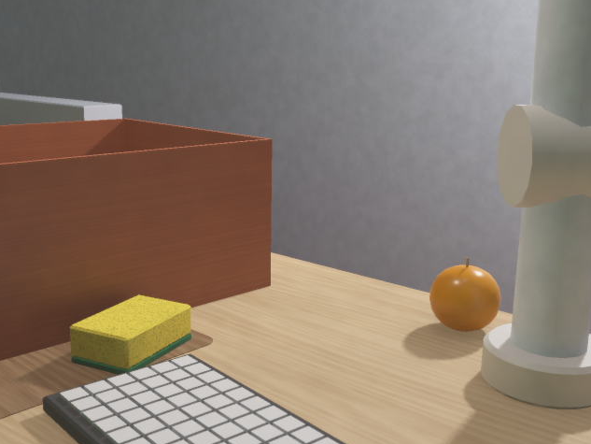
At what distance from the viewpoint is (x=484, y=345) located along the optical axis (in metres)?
0.61

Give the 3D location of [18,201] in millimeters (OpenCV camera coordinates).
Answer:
(-235, -17, 619)

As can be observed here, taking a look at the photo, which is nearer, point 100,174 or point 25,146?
point 100,174

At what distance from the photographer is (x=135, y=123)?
99.5cm

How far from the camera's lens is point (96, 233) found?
677 millimetres

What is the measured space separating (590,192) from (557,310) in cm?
9.5

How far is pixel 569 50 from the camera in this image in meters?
0.53

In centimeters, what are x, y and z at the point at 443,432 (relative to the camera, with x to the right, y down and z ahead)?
(10.7, 15.2, 52.9)

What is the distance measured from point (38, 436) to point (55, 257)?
0.19 metres

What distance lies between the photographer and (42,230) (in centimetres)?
63.9

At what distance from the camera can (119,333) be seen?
60.9 centimetres

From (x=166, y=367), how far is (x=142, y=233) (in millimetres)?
170

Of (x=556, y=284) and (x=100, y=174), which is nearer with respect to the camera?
(x=556, y=284)

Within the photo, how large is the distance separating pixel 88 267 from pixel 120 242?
0.04 meters

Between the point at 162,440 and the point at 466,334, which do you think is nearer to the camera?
the point at 162,440

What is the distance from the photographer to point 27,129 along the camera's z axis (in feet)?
3.01

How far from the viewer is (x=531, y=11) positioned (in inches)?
107.70
